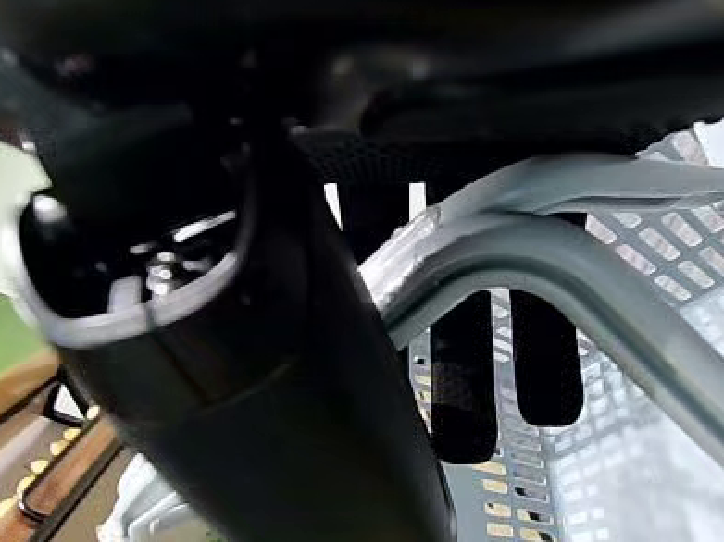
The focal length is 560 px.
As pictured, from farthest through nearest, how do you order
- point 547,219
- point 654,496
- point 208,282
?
1. point 654,496
2. point 547,219
3. point 208,282

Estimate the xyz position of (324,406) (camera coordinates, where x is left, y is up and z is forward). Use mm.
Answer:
(4, -16, 63)

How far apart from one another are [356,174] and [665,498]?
33.4cm

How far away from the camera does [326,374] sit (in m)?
0.063

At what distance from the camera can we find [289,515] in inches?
2.77

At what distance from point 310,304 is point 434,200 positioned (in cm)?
5.4

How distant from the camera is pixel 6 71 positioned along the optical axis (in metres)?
0.056

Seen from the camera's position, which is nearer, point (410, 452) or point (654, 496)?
point (410, 452)

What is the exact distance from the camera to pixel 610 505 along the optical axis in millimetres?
330

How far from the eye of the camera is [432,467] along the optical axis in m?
0.080

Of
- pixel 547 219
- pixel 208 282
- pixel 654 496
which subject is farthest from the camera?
pixel 654 496

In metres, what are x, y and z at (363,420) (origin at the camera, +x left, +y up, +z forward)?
(0.000, -0.018, 0.067)

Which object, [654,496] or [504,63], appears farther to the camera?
[654,496]

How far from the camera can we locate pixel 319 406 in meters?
0.063

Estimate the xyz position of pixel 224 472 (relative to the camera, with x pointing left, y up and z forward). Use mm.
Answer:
(16, -24, 65)

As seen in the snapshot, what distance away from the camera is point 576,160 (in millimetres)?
87

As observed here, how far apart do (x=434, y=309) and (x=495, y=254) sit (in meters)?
0.013

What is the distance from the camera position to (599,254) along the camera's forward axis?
0.280ft

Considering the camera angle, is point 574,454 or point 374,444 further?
point 574,454

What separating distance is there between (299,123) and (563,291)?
1.89 inches

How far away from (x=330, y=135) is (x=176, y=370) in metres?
0.032

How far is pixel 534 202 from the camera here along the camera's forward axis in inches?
3.46
